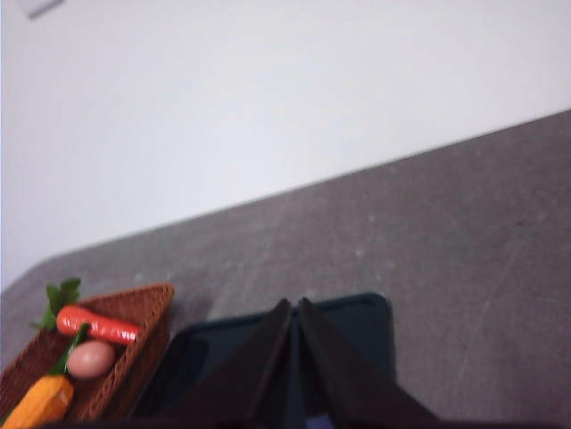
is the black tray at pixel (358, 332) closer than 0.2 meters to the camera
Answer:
no
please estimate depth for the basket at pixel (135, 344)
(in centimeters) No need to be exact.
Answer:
43 centimeters
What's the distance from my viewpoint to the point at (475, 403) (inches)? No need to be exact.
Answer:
12 inches
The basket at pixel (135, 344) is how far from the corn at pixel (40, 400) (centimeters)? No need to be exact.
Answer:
13 centimeters
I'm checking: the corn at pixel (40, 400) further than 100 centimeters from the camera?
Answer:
no
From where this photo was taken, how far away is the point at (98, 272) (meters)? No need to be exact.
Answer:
0.83 meters
